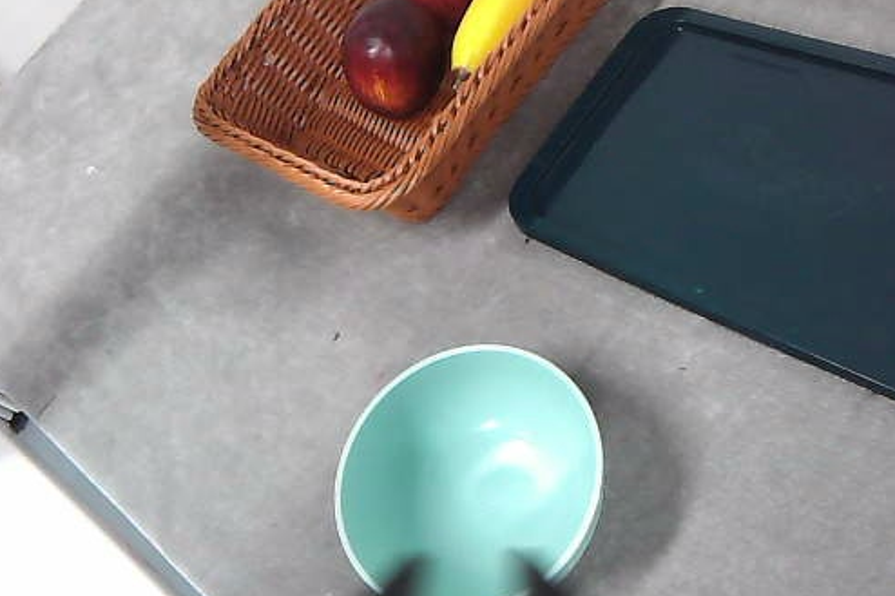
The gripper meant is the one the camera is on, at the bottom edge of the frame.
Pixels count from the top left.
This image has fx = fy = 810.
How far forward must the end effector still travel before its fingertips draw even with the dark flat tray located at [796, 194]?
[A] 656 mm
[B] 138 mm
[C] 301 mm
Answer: C
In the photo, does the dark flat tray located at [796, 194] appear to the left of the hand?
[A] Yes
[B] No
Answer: B
